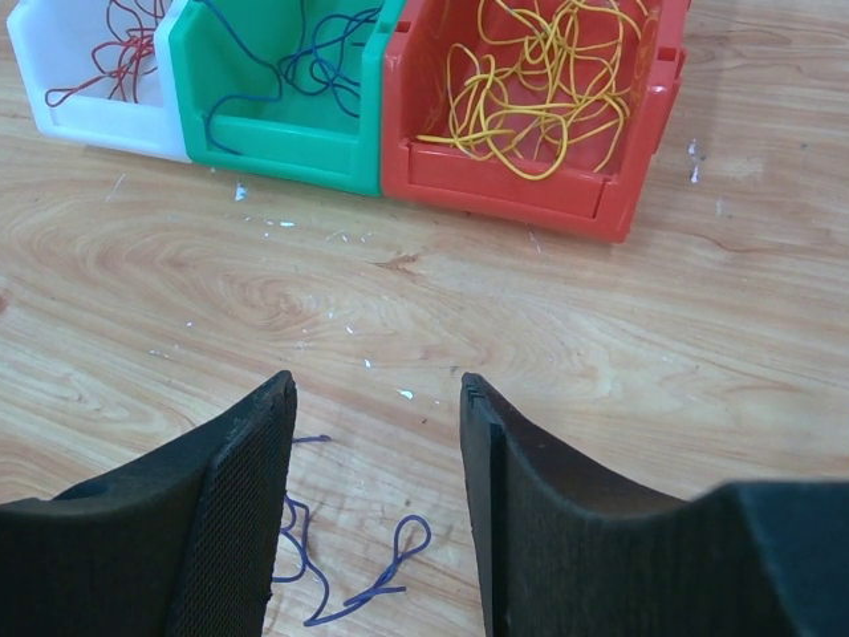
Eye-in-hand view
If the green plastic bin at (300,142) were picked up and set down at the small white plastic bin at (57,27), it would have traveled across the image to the left.
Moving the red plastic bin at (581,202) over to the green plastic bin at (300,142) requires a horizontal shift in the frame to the left.
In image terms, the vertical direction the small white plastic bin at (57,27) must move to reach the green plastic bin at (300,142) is down.
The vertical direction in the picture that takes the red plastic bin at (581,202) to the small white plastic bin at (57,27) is up.
